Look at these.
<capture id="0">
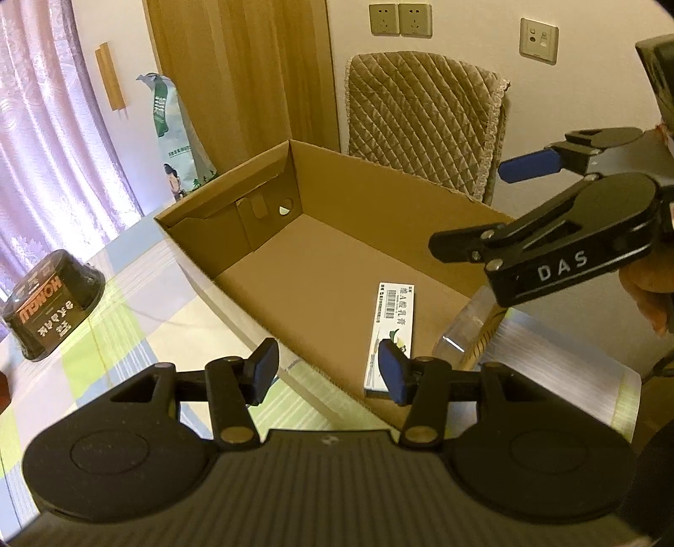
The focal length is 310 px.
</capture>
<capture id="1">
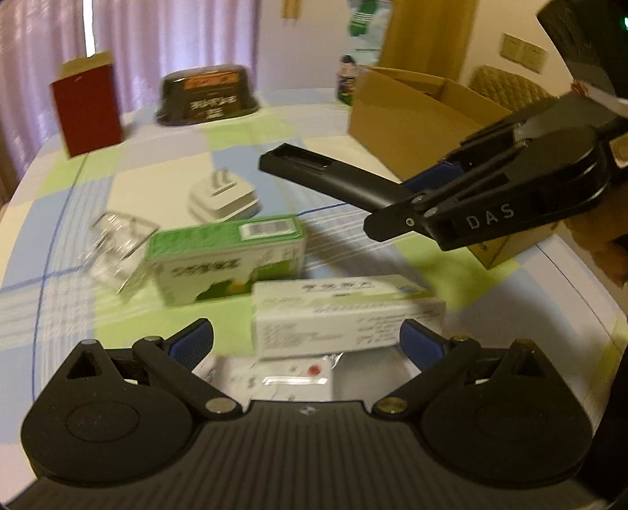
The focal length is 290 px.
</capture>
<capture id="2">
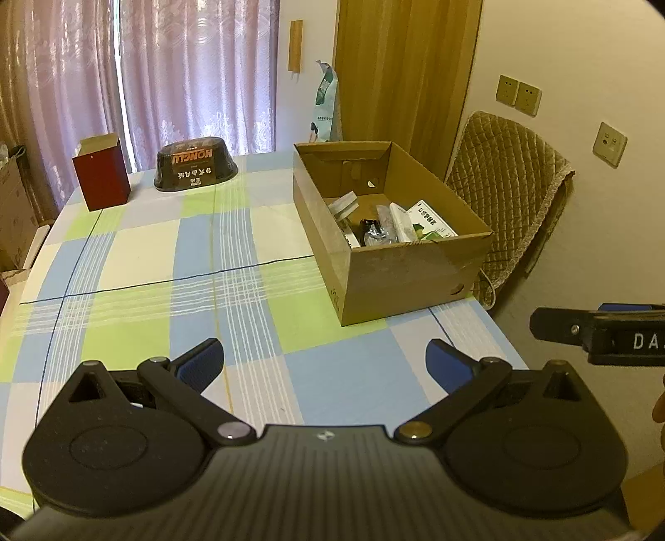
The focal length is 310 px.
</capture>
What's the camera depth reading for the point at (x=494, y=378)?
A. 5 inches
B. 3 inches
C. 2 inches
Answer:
B
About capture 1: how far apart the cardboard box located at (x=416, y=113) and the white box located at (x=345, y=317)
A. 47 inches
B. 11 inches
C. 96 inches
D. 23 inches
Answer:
B
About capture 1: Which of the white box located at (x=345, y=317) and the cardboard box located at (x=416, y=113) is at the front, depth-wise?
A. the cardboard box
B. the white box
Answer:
B
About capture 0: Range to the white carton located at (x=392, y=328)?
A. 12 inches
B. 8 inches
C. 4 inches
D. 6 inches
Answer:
A
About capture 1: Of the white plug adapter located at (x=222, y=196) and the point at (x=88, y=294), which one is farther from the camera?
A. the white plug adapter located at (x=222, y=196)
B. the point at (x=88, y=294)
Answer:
A
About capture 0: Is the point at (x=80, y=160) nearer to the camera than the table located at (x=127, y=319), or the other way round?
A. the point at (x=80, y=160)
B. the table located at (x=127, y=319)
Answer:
B
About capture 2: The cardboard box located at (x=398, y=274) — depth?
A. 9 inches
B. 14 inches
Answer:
B
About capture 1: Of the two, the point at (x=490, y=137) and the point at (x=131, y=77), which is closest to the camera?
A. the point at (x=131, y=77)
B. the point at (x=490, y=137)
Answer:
B
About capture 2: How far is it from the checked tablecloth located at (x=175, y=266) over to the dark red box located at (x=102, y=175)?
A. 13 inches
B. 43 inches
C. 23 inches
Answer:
A
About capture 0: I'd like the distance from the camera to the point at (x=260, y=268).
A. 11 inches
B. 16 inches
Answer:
B
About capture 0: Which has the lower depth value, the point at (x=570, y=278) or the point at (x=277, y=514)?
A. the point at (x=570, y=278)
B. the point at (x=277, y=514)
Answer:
B
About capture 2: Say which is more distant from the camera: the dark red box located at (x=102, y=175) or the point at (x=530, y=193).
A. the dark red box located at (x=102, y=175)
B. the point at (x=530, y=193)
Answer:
B
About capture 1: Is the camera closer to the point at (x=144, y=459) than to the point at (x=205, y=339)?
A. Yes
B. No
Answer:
A
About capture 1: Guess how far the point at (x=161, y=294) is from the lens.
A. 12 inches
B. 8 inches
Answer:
B
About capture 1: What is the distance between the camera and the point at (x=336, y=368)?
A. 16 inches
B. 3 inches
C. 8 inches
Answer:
C
